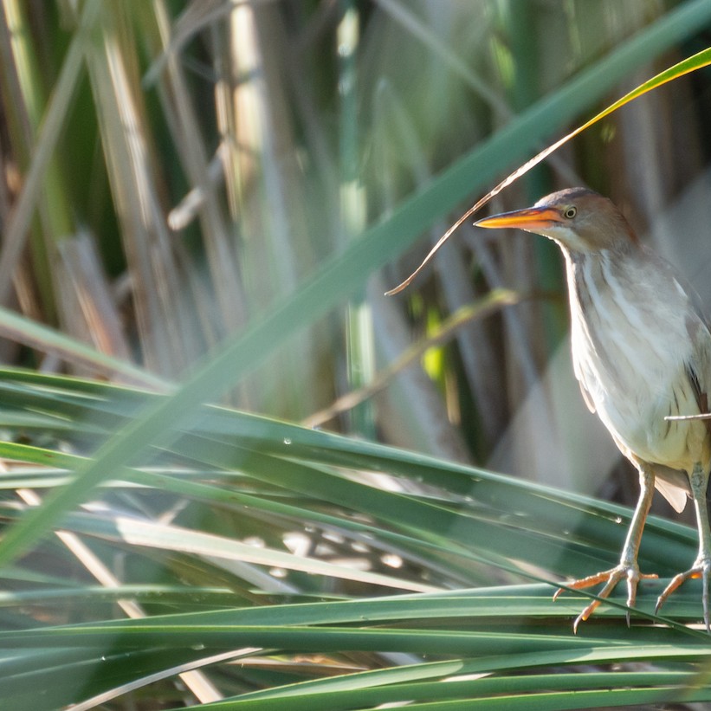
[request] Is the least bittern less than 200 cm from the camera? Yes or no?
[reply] Yes.
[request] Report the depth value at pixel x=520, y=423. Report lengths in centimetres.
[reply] 94.1 cm.
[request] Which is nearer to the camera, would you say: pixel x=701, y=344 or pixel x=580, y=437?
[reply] Pixel x=701, y=344.
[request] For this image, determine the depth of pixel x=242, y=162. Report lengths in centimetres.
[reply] 91.1 cm.
